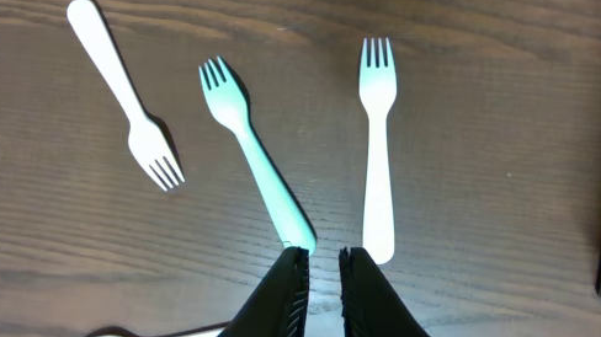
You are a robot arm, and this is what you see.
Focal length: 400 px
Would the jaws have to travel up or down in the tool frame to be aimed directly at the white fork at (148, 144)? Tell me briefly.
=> You'd move down.
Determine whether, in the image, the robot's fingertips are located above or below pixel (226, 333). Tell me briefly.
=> The robot's fingertips appear above pixel (226, 333) in the image.
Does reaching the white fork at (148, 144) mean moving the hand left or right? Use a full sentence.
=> To line up with the white fork at (148, 144), the gripper must shift left.
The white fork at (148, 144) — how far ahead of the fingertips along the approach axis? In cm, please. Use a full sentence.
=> The along-axis distance from the fingertips to the white fork at (148, 144) works out to 18.4 centimetres.
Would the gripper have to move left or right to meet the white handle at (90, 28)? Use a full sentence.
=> With respect to the fingers, the white handle at (90, 28) is located on the left.
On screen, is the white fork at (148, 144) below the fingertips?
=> No.
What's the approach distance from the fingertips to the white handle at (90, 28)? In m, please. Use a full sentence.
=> Counting only the direction the gripper points, the white handle at (90, 28) is ahead of the jaw tips by 0.230 metres.
